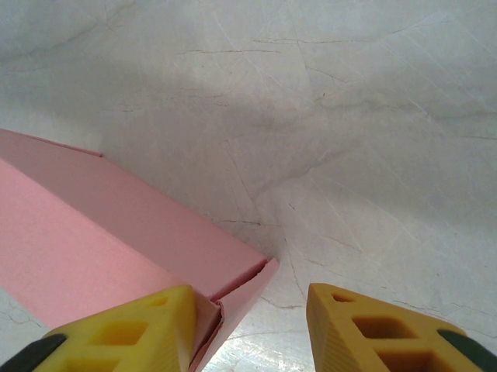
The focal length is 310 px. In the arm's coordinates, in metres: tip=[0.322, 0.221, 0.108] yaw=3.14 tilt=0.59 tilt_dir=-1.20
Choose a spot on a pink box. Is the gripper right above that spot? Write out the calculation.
Pink box: at (95, 240)
Going straight down, the gripper lands at: (287, 256)
Offset right in the image ~ -0.055 m
Offset up in the image ~ 0.019 m
Image right, in the arm's axes = (cos(yaw), sin(yaw)) = (cos(3.14), sin(3.14)) = (-1.000, 0.002)
Image up, in the arm's axes = (-sin(yaw), cos(yaw)) = (-0.002, -1.000)
Move = offset right * image right + offset up * image up = -0.055 * (-1.000, 0.002) + 0.019 * (-0.002, -1.000) = (0.055, -0.019) m
Goal = tip + move = (0.322, 0.221) + (0.055, -0.019) = (0.377, 0.202) m
Length of the move = sqrt(0.055**2 + (-0.019)**2) = 0.058 m
Lined up (within 0.02 m)? 0.058 >= 0.02, so no
